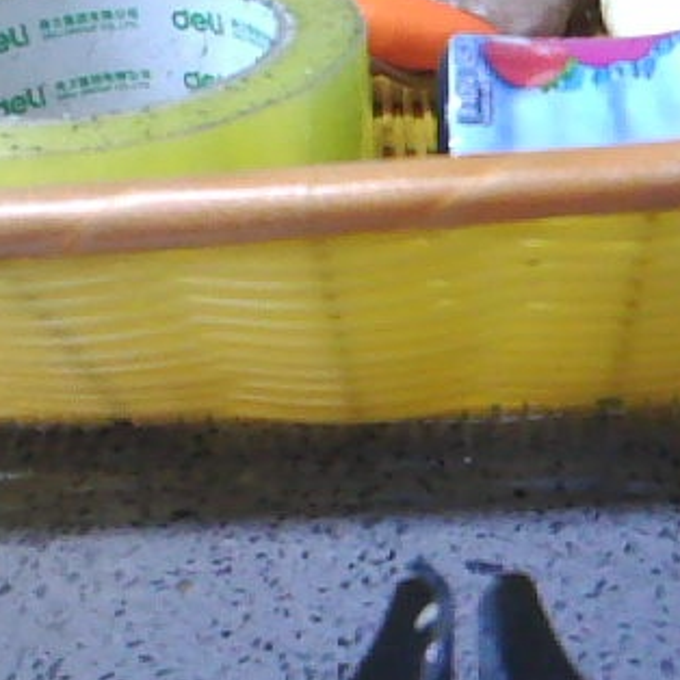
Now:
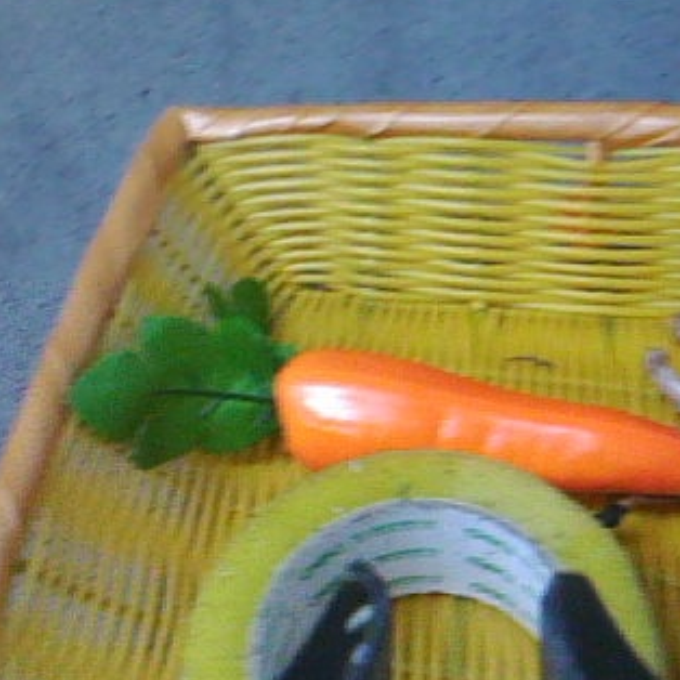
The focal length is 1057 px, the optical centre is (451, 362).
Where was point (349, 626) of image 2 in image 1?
on the gripper
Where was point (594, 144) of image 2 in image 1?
out of view
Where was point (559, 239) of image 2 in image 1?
out of view
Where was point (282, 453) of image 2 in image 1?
out of view
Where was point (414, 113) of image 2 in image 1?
out of view
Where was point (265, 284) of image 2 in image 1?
out of view
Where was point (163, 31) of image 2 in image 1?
out of view
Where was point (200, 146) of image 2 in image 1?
out of view
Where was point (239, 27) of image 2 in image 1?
out of view
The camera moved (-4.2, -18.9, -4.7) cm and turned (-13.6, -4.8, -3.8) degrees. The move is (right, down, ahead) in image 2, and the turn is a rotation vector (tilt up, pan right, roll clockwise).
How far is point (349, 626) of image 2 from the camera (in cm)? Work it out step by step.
Match in image 1: it moves with the camera, so can't triangulate
Depth ≈ 9.9 cm
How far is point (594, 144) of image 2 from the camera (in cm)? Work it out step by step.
Match in image 1: out of view, so can't triangulate
Depth ≈ 35.3 cm
